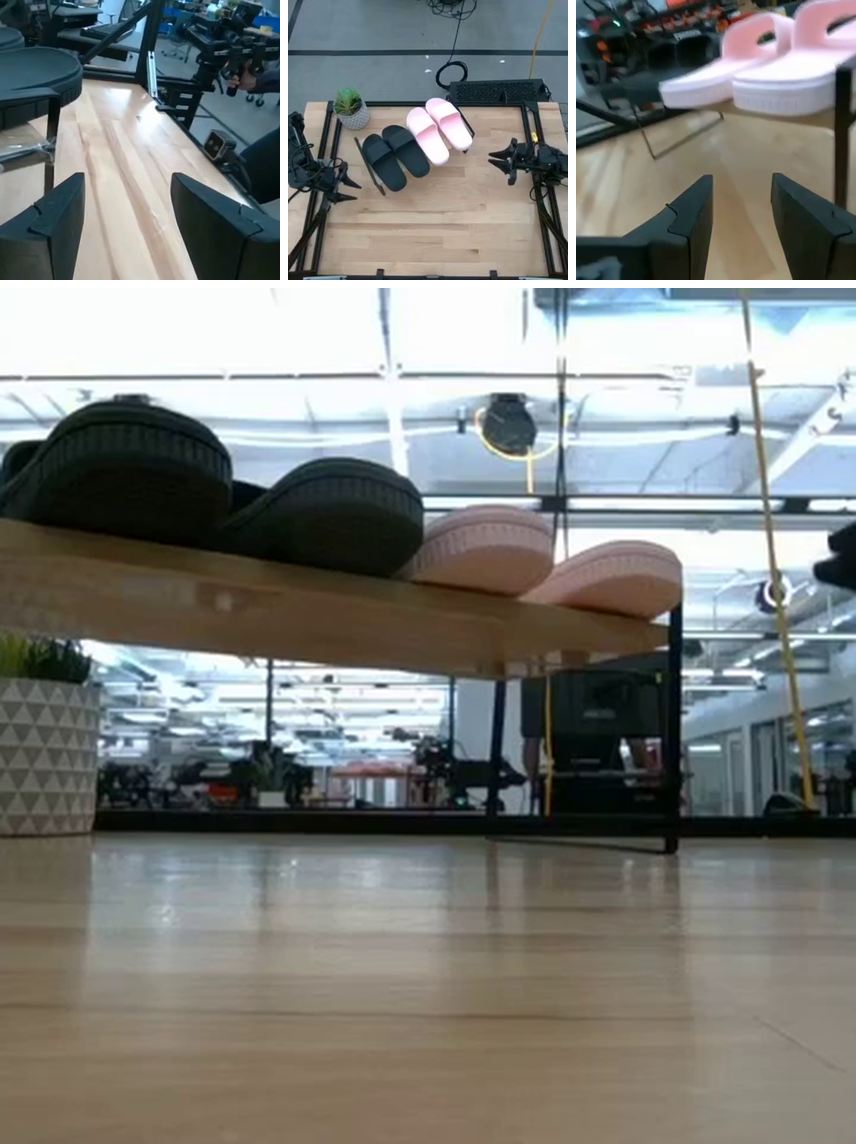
I'm trying to tell which is farther from the camera, the spot at <143, 89> or the spot at <186, 145>. Reply in plain English.
The spot at <143, 89> sits farther back.
Looking at this photo, what's the depth of the spot at <209, 180>? Round it. Reply in plain English.
Maybe 42 centimeters.
Say whether the spot at <57, 232> is located less than 10 centimeters from the camera that shot this.
yes
Out of the spot at <130, 38> and the spot at <41, 218>, which is closer in? Reply in plain English.
Pretty sure it's the spot at <41, 218>.
What's the distance between the spot at <130, 38> and the spot at <57, 232>? Round it. Reply in plain English.
95 centimeters
i need the depth for the spot at <171, 245>
Round it. Reply in plain English.
Approximately 29 centimeters.
